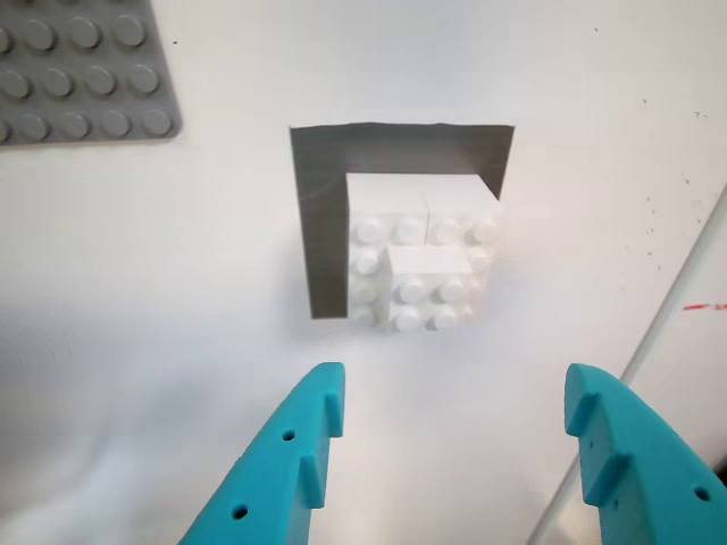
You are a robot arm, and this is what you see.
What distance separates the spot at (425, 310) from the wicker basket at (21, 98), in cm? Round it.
There isn't a wicker basket in this view.

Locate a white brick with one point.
(414, 257)

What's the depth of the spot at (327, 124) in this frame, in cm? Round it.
About 8 centimeters.

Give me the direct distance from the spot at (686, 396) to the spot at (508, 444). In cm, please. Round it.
About 7 centimeters.

